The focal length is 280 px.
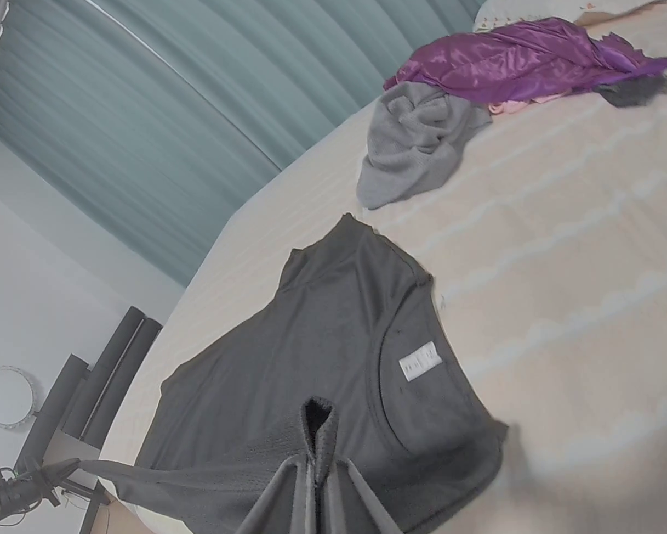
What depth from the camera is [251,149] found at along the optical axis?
166.7 centimetres

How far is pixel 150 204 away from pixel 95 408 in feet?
5.36

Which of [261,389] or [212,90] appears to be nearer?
[261,389]

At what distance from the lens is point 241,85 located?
1.41 m

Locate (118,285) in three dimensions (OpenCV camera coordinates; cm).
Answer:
(-183.4, 10.5, 203.2)

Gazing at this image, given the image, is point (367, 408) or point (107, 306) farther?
point (107, 306)

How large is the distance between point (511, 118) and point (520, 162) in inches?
5.13

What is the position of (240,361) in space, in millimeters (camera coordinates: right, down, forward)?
(-137, 138, 388)

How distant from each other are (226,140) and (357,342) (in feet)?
5.77

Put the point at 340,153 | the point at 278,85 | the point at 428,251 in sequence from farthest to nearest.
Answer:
the point at 278,85, the point at 340,153, the point at 428,251

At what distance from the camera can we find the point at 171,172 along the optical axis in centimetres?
180.2

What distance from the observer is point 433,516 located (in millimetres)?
119

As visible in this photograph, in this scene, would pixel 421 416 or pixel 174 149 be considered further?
pixel 174 149

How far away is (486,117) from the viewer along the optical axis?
0.38 metres

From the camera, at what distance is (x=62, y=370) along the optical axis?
1441mm

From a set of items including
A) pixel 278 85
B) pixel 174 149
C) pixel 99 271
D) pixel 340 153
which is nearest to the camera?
pixel 340 153

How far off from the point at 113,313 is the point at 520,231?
8.827 ft

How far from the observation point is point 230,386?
36.2cm

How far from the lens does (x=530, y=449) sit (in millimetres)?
120

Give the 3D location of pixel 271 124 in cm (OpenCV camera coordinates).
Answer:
(-34.2, -82.7, 155.6)

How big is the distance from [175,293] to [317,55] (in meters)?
2.29

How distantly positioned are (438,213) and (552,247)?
0.475 ft

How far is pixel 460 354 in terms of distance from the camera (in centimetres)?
19.2
